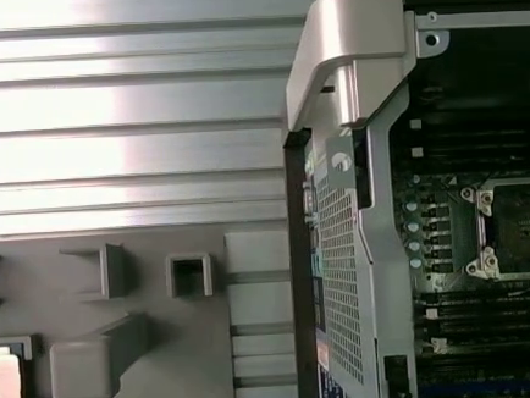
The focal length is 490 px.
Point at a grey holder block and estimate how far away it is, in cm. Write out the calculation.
Location: (89, 363)
Edge pixels: (89, 334), (114, 396)
Span in the image = √((114 − 89)² + (396 − 334)²) = 67 px
Physical span ≈ 3.2 cm
Distance from the camera = focal length × physical span / span in the image = 490 × 3.2 / 67 = 23.4 cm
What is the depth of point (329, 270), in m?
0.29
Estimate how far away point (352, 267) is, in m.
0.24
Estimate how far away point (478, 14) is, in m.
0.21
